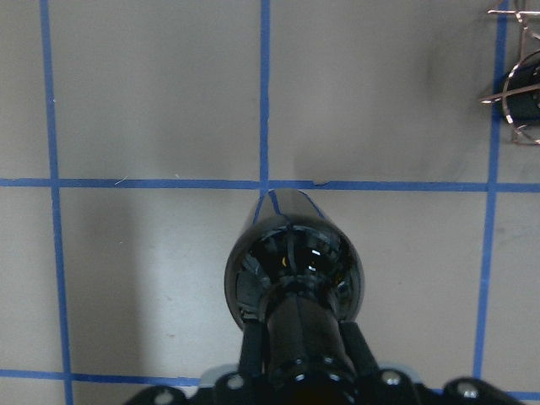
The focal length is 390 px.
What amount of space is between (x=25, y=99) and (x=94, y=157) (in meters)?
0.102

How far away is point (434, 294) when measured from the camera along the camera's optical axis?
1.432 feet

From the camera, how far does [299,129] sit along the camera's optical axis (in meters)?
0.424

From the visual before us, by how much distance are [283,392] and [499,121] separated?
0.406 m

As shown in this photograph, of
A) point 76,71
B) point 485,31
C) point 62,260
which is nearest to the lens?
point 485,31

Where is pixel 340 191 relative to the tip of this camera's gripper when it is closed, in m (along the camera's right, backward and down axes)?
(0.061, -0.269, -0.069)

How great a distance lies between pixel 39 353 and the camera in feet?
1.566

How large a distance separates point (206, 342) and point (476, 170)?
1.183ft

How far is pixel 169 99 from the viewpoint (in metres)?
0.429

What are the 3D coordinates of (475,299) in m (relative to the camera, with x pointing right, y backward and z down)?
(0.224, -0.434, 0.112)

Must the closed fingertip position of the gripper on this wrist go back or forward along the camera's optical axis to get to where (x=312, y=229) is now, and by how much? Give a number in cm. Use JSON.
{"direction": "forward", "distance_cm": 2.7}

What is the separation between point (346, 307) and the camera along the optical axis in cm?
18.4

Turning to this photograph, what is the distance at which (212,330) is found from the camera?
1.505 ft

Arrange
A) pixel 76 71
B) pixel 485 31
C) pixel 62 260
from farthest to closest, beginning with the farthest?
pixel 62 260 → pixel 76 71 → pixel 485 31

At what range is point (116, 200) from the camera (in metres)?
0.447

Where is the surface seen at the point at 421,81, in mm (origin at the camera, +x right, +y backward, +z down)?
(154, -409, -125)

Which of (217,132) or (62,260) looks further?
(62,260)

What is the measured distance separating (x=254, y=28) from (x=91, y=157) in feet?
0.759

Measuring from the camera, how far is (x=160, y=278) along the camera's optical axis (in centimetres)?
45.5

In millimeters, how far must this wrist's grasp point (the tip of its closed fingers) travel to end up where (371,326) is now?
314

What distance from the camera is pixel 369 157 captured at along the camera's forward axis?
422 mm

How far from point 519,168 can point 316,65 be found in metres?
0.242

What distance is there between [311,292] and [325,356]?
4.6 cm

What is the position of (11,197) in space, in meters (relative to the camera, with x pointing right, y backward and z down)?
(-0.309, -0.455, -0.004)

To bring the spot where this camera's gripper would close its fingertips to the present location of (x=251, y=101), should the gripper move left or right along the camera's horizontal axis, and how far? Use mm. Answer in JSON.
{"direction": "left", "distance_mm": 36}

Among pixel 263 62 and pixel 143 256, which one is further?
pixel 143 256

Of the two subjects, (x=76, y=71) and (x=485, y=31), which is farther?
(x=76, y=71)
